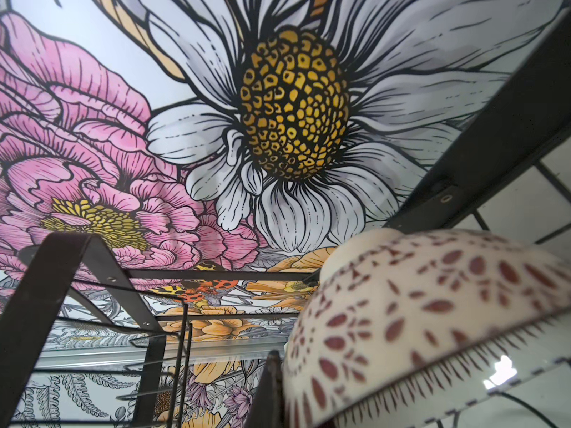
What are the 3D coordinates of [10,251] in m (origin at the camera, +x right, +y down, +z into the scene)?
(-0.298, 0.038, 0.262)

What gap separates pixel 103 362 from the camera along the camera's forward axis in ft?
1.85

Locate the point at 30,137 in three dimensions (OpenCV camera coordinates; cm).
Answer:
(-17.2, -4.8, 16.7)

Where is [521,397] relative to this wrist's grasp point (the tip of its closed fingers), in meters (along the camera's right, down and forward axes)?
(0.115, 0.027, 0.018)

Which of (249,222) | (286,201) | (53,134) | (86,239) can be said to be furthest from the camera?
(249,222)

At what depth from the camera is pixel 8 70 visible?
13.7 centimetres

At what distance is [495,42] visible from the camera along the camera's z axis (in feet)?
0.48

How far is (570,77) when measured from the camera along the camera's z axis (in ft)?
0.29

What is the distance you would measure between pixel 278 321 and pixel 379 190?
1.419 feet

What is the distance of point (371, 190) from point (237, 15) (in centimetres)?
16.9

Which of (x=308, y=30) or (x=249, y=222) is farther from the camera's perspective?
(x=249, y=222)

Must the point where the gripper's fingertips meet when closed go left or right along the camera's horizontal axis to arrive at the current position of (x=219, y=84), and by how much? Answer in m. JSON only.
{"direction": "left", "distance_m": 0.041}

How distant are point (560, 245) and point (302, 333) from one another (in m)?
0.12

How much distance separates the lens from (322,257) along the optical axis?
0.33 meters

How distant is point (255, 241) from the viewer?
0.29 metres

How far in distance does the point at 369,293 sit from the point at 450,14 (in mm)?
156

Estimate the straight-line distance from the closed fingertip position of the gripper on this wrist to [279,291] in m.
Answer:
0.33

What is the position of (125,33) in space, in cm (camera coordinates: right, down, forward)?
(-8.2, -8.6, 12.9)

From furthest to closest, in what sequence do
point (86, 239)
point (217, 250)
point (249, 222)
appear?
point (217, 250) > point (249, 222) > point (86, 239)

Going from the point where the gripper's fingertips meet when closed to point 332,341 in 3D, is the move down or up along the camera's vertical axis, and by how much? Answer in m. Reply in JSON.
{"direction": "up", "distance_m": 0.025}

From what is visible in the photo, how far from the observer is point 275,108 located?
0.17m

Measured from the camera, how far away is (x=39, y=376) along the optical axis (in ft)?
1.75

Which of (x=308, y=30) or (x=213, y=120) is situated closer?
(x=308, y=30)

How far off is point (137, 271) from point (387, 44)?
1.128 ft

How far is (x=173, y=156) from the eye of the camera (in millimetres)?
187

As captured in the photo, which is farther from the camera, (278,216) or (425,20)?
(278,216)
